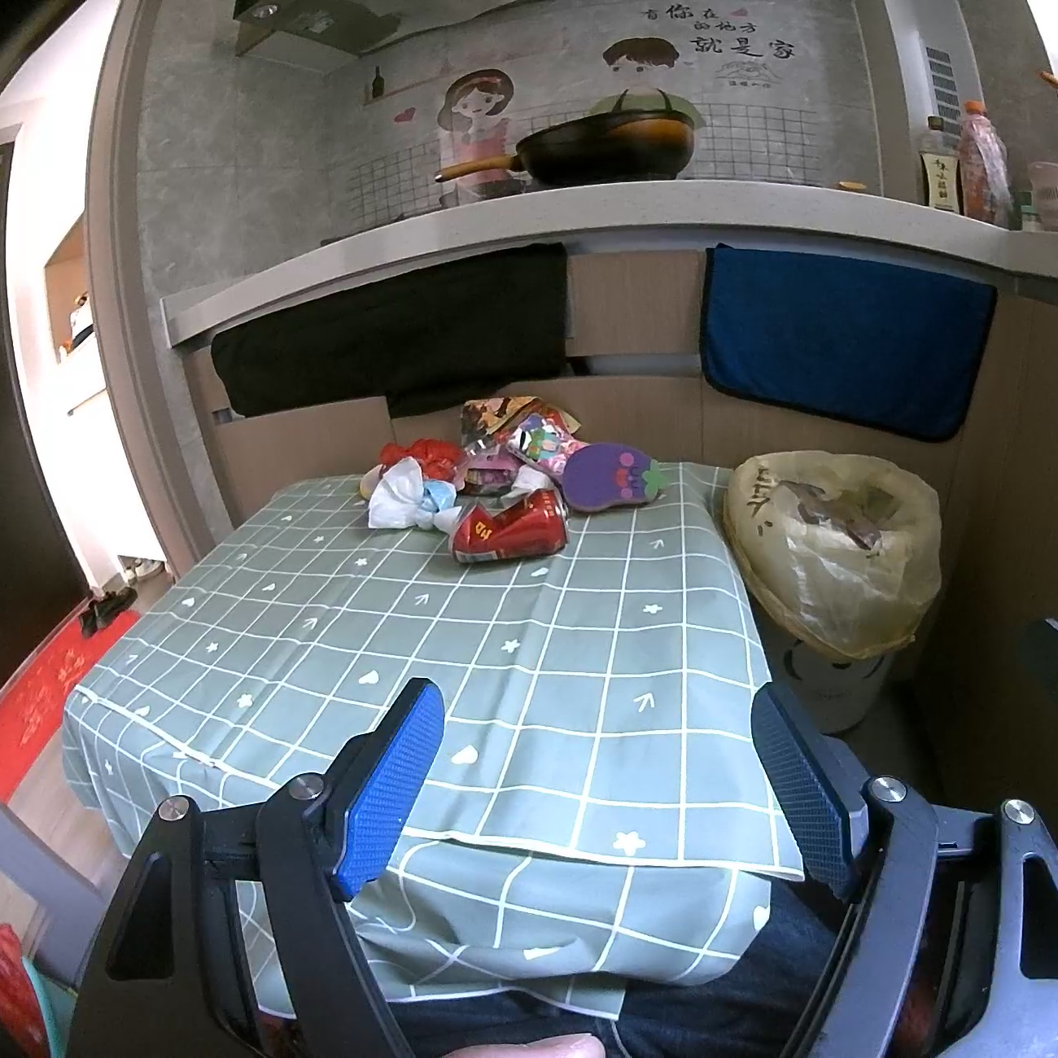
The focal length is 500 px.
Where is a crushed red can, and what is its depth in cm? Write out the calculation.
Location: (509, 530)
Opposite edges: (447, 538), (566, 518)
Size in pixels = sqrt((566 - 447)**2 + (538 - 518)**2) = 121 px
Physical size ~ 10.4 cm
Distance from the camera = focal length * physical size / size in pixels = 500 * 10.4 / 121 = 43.0 cm
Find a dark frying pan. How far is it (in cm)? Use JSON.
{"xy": [606, 146], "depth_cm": 58.9}
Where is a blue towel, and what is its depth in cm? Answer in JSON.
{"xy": [837, 343], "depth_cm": 50.2}
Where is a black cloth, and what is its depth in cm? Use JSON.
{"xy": [399, 325], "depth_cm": 59.3}
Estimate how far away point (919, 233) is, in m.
0.39
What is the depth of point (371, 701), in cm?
30.3
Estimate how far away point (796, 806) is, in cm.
8.2
